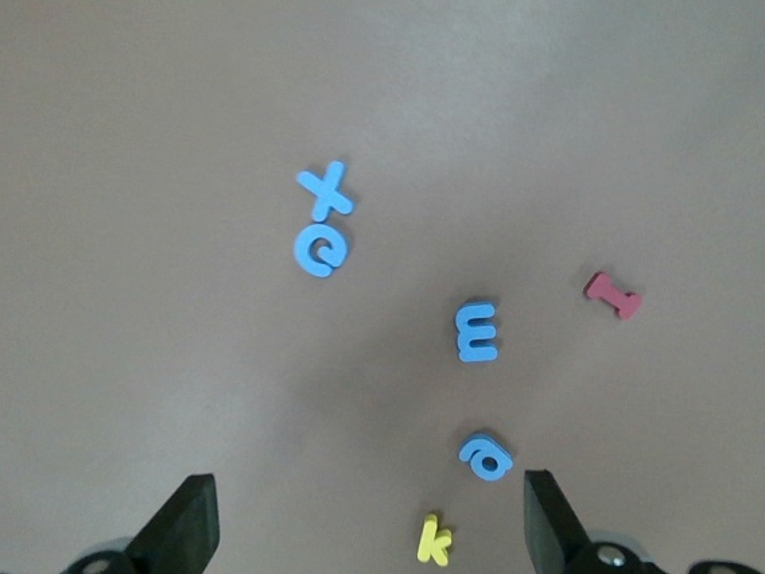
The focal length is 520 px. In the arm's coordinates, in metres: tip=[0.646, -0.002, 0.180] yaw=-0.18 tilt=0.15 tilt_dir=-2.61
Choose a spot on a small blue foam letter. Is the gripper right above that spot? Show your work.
Small blue foam letter: at (481, 352)
Going straight down, the gripper lands at: (417, 325)
Gap right in the picture ≈ 0.041 m
Gap up in the picture ≈ -0.015 m
Picture right, in the arm's axes = (cos(yaw), sin(yaw)) = (cos(-0.18), sin(-0.18)) = (0.984, -0.179)
Picture up, in the arm's axes = (-sin(yaw), cos(yaw)) = (0.179, 0.984)
Move = gap right · picture right + gap up · picture up = 0.041 · (0.984, -0.179) + (-0.015) · (0.179, 0.984) = (0.038, -0.022) m
New position = tip + move = (0.646, -0.002) + (0.038, -0.022) = (0.684, -0.024) m
Distance to move = √(0.038² + (-0.022)²) = 0.044 m
Lined up (within 0.02 m)? 0.044 ≥ 0.02, so no
